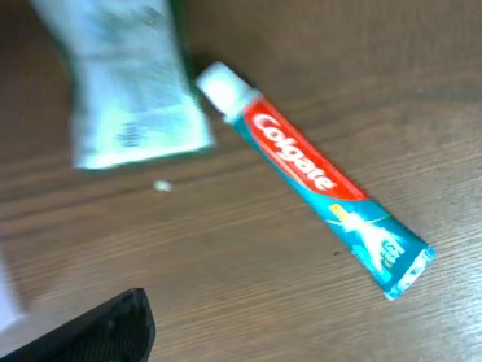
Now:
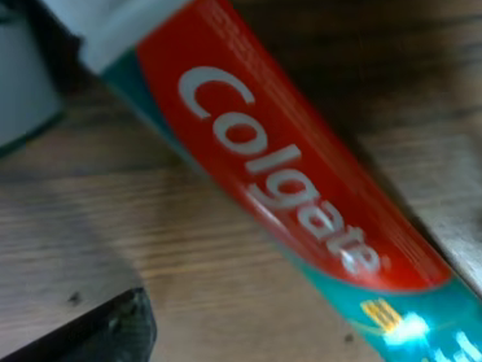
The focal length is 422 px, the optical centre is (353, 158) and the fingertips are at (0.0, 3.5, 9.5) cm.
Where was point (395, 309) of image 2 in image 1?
[344, 209]
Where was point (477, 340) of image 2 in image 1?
[395, 235]
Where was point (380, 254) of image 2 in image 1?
[331, 181]
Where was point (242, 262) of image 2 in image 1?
[280, 212]
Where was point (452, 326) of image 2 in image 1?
[377, 223]
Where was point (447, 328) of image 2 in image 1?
[375, 223]
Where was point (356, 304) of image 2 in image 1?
[326, 206]
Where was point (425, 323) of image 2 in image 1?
[361, 218]
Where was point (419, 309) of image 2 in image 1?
[356, 209]
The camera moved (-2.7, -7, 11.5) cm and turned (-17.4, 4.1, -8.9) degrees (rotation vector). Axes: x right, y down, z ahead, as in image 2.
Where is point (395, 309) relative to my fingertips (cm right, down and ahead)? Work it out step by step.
In image 1: (344, 209)
Lens distortion: small
With the camera's turn undone = (344, 209) rotated by (17.4, -4.1, 8.9) degrees = (316, 76)
Parallax in y = 76 − 309 = -233 px
Pixels from centre = 76 − 158 = -82 px
Depth = (focal length × move down − pixels from centre × move ahead) ÷ parallax = (422 × (-7) − (-82) × 11.5) ÷ (-233) = (-2954 − (-943)) ÷ (-233) = -2011 ÷ (-233) = 8.6 cm
Right of the camera = (x − centre x) × depth ÷ focal length = (395 − 353) × 8.6 ÷ 422 = 0.9 cm
Down from the camera = (y − centre y) × depth ÷ focal length = (309 − 158) × 8.6 ÷ 422 = 3.1 cm
Offset = (right, down, depth) − fingertips = (0.9, 3.1, 8.6) − (0.0, 3.5, 9.5) = (0.9, -0.4, -0.9) cm
Would the fingertips close on that exact spot? yes
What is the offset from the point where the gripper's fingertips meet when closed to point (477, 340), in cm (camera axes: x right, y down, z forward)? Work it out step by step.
In image 1: (395, 235)
Lens distortion: small
With the camera's turn undone = (395, 235) rotated by (17.4, -4.1, 8.9) degrees = (362, 109)
Parallax in y = 109 − 340 = -231 px
Pixels from centre = 109 − 158 = -49 px
Depth = (focal length × move down − pixels from centre × move ahead) ÷ parallax = (422 × (-7) − (-49) × 11.5) ÷ (-231) = (-2954 − (-563.5)) ÷ (-231) = -2390.5 ÷ (-231) = 10.3 cm
Right of the camera = (x − centre x) × depth ÷ focal length = (477 − 353) × 10.3 ÷ 422 = 3.0 cm
Down from the camera = (y − centre y) × depth ÷ focal length = (340 − 158) × 10.3 ÷ 422 = 4.4 cm
Offset = (right, down, depth) − fingertips = (3.0, 4.4, 10.3) − (0.0, 3.5, 9.5) = (3.0, 0.9, 0.8) cm
Would the fingertips close on that exact spot? maybe
